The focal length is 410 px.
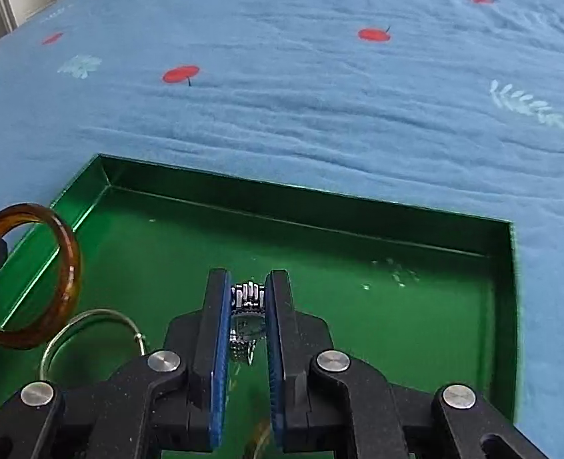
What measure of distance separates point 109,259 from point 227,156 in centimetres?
13.0

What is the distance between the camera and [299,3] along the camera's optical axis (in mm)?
584

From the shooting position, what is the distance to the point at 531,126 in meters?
0.341

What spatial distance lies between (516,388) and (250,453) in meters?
0.127

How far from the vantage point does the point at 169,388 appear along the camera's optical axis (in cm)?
7.6

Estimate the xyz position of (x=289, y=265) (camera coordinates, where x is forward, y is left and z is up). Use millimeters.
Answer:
(254, -5, -22)

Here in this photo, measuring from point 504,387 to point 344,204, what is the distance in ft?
0.469

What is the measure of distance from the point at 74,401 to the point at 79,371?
0.540ft

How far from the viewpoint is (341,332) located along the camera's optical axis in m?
0.222

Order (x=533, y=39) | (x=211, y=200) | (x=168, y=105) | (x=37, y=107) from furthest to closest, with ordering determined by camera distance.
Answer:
(x=533, y=39), (x=37, y=107), (x=168, y=105), (x=211, y=200)

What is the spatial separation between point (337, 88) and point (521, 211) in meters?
0.219

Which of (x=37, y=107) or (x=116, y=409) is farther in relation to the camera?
(x=37, y=107)

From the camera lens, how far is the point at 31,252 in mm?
243

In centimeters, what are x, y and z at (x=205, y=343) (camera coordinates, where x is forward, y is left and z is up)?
(8.9, 1.7, -2.6)

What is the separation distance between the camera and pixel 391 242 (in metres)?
0.257

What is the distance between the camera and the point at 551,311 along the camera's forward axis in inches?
8.47

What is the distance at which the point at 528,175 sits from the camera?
29.7 centimetres

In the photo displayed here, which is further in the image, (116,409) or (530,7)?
(530,7)

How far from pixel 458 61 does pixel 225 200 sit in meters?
0.342

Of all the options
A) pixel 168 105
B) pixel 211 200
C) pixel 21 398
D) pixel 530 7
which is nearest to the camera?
pixel 21 398

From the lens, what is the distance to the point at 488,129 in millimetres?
343

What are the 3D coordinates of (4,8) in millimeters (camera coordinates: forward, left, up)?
(1011, 944, 727)

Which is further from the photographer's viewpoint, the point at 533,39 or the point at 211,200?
the point at 533,39
